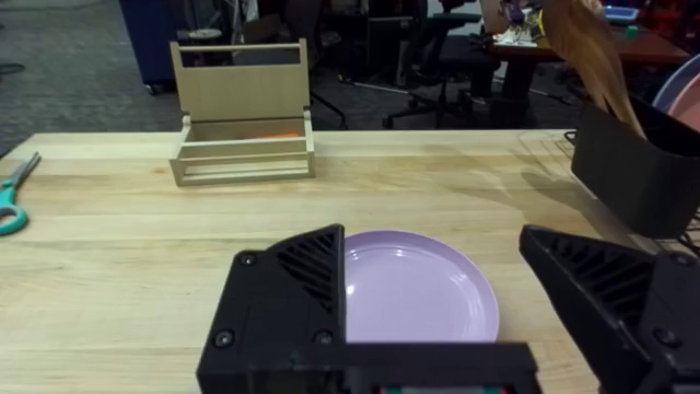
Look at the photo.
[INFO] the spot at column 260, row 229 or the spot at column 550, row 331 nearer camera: spot at column 550, row 331
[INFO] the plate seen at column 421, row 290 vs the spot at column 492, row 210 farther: spot at column 492, row 210
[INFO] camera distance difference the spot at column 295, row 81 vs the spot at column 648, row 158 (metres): 0.23
